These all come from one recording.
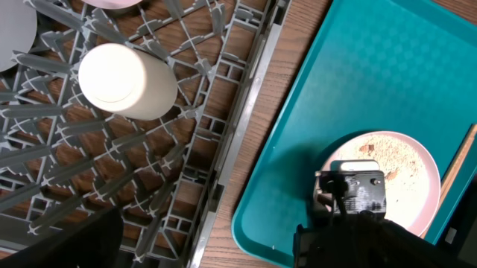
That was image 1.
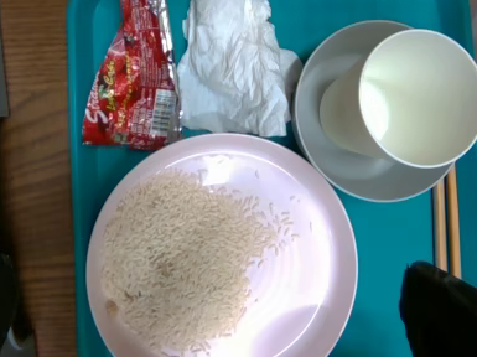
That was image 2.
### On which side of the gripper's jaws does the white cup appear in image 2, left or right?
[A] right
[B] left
A

